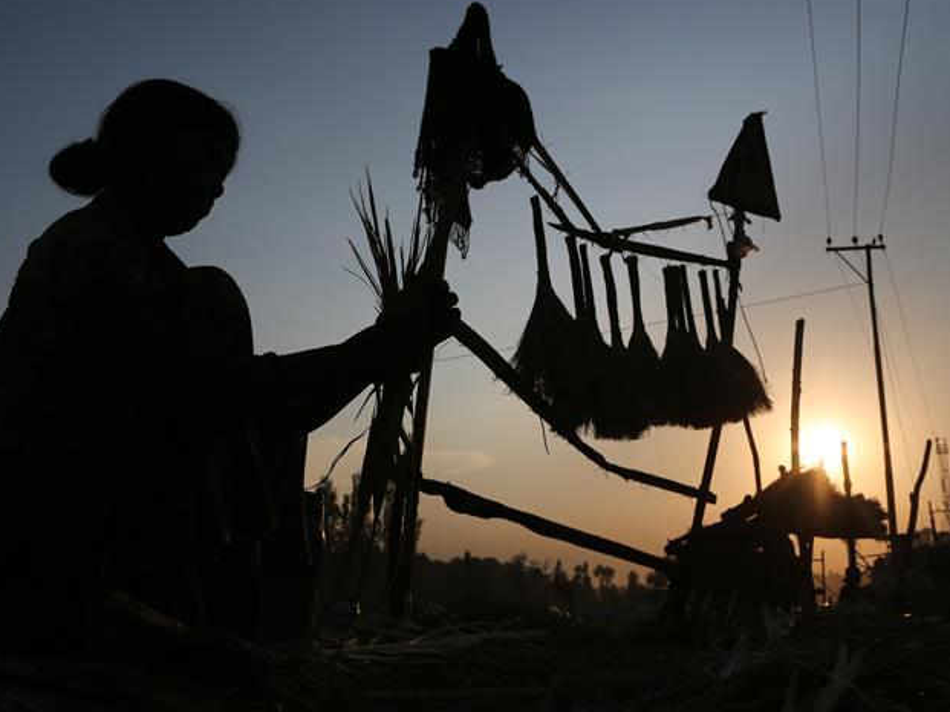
checking depth order, the wooden pole @ 415,444 or the silhouetted woman nearer the camera?
The silhouetted woman.
I'd like the distance from the camera to the point at 230,611. A rough figure will do.
About 5 feet.
Tell which is farther away: the point at 199,398 or the point at 80,639.
The point at 199,398.
Depth estimate for the point at 216,392, please. A rough figure will do.
About 5 feet.
Checking: how far is the wooden pole @ 415,444 from the silhouetted woman @ 143,397? A rough figure will do.
About 2 feet.
